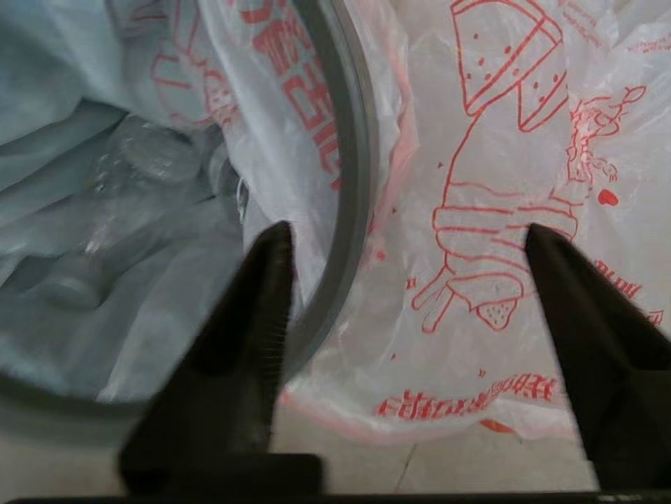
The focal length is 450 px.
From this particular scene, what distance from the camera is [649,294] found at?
38.3cm

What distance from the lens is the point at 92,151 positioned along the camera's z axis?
0.297m

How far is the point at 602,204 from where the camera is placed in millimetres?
344

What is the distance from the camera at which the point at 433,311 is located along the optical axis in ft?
1.100

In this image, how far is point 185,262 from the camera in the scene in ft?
0.925

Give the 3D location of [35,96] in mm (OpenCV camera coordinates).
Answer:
(-171, -88, 269)

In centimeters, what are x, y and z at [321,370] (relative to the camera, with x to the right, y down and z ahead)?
(-1.1, 9.1, 34.5)

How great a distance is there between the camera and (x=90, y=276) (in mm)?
279

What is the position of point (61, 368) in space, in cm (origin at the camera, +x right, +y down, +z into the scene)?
(-14.0, 6.0, 23.9)

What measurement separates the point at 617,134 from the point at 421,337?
216 mm

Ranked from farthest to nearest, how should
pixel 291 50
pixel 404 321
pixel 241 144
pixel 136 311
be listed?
pixel 404 321 → pixel 136 311 → pixel 241 144 → pixel 291 50

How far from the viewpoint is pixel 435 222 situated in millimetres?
315

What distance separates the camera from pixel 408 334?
0.328 meters

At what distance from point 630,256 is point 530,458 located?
0.266 metres

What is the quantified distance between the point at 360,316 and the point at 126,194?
0.177m

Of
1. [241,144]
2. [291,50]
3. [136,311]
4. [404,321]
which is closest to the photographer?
[291,50]

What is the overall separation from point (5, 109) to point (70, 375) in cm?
15.3

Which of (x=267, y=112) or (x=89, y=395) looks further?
(x=89, y=395)

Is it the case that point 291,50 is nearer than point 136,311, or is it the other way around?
point 291,50

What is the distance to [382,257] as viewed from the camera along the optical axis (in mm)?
314

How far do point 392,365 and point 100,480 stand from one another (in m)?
0.450

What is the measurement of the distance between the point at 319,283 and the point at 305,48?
0.283 ft
